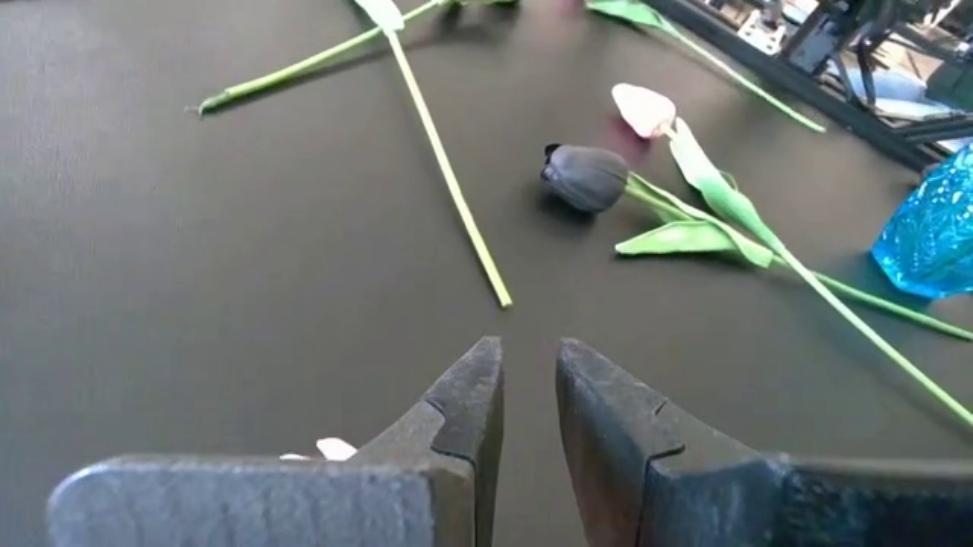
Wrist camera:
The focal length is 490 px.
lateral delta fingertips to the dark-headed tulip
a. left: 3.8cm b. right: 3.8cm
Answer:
b
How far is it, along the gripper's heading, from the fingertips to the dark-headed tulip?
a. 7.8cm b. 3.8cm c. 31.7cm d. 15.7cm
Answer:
d
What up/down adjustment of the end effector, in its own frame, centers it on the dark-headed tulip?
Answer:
up: 1.6cm
